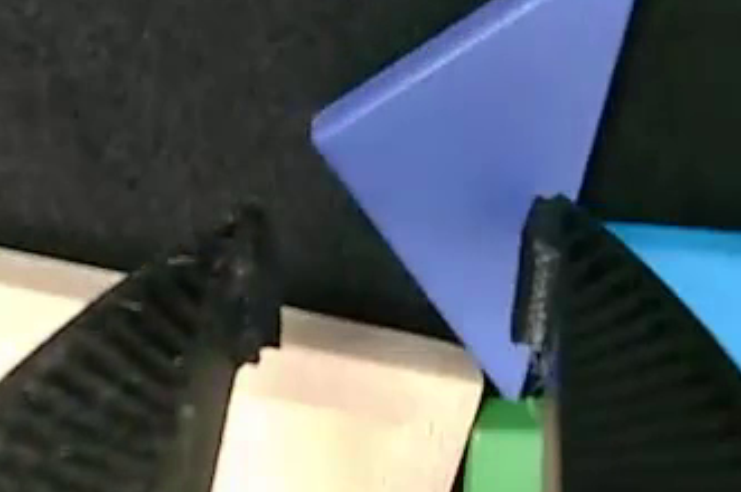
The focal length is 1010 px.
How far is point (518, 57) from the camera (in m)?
0.126
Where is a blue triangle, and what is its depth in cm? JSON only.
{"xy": [477, 124], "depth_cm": 13.0}
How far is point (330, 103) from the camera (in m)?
0.135
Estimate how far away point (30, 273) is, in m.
0.141
